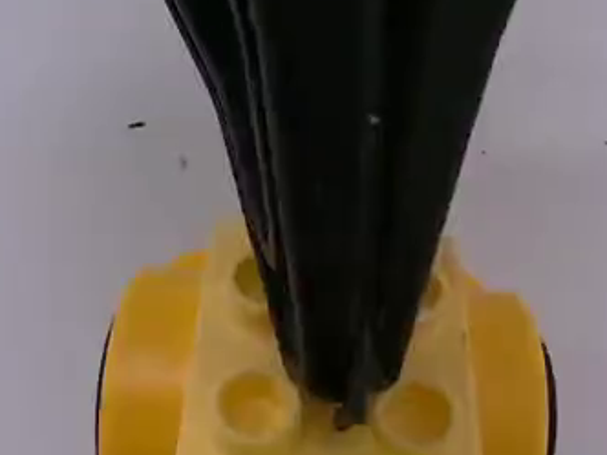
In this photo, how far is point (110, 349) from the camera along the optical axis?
0.286 ft

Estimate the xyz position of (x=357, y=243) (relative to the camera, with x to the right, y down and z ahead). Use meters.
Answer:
(0.005, 0.002, 0.062)

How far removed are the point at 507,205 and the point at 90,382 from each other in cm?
9.0

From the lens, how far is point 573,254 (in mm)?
142

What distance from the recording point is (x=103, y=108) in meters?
0.165

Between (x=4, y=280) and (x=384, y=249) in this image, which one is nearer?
(x=384, y=249)

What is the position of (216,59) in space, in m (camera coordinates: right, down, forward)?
(-0.009, -0.017, 0.076)

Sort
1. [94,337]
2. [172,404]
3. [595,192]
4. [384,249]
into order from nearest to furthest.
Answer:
[384,249], [172,404], [94,337], [595,192]

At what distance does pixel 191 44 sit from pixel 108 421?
0.044 m

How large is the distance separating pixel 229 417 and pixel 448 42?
42 millimetres

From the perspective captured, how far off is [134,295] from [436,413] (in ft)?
0.135

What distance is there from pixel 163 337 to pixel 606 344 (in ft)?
0.274

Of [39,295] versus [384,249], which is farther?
[39,295]

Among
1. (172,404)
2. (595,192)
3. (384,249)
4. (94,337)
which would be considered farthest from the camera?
(595,192)

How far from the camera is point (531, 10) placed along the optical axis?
0.651ft

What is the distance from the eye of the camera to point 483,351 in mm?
89

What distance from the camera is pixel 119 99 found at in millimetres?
167

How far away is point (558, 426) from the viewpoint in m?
0.117

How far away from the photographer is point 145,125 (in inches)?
6.36

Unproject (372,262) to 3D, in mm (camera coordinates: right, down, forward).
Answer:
(6, 3, 64)

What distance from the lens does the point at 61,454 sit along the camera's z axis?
110mm

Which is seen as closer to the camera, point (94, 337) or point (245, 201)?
point (245, 201)

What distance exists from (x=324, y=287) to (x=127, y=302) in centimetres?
3.8
